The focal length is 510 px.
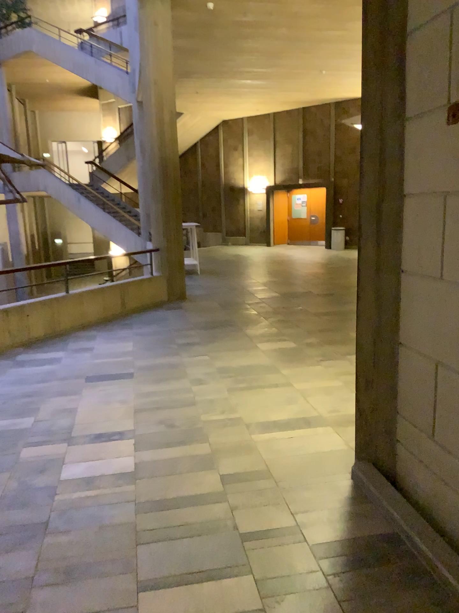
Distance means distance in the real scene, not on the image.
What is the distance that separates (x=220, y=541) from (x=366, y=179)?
6.59 feet

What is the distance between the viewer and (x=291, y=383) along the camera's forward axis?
453cm

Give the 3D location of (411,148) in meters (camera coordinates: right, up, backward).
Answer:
(0.92, 0.76, -2.55)

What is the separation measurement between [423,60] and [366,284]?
3.85 ft

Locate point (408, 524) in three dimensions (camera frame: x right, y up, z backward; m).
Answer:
(0.86, -1.07, -2.44)

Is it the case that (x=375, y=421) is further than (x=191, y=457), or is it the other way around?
(x=191, y=457)

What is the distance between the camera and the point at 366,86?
8.84 ft

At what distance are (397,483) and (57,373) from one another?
133 inches

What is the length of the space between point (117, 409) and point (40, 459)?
85 centimetres

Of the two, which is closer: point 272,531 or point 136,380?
point 272,531

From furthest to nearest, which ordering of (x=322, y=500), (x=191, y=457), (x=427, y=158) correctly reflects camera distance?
(x=191, y=457) → (x=322, y=500) → (x=427, y=158)

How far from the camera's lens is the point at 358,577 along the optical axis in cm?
220

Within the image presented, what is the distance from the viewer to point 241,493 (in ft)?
9.37

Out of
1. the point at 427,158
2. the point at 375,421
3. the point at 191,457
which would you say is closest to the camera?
the point at 427,158

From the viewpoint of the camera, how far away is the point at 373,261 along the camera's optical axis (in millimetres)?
2855

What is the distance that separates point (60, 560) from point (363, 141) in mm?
2567

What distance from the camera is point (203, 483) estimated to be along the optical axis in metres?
2.96

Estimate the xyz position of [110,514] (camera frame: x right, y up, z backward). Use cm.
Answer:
(-63, -114, -269)

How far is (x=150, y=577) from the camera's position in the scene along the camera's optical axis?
2.24 metres

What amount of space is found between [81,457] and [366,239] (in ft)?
7.39

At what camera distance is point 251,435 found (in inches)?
140

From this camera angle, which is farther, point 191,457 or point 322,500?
point 191,457

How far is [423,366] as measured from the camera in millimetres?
2602
